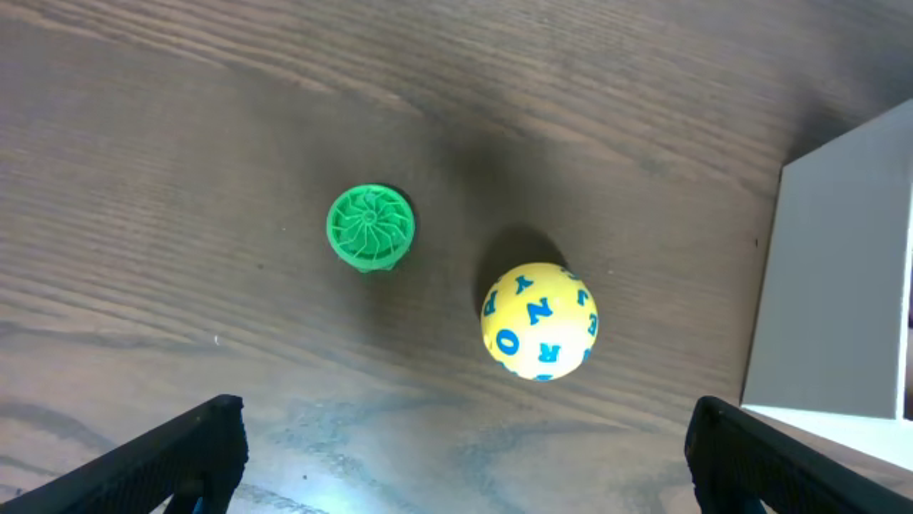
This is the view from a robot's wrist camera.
depth of the green ridged cap at (370, 227)
I need it in centimeters. No need to be exact. Reply in plain English. -> From where the picture was taken, the green ridged cap at (370, 227) is about 27 centimetres away.
My fingers vs the green ridged cap at (370, 227): how far apart, left to right, in centimeters? No need to be exact. Reply in plain English. -> The sideways correction needed to align the end effector with the green ridged cap at (370, 227) is 5 centimetres left.
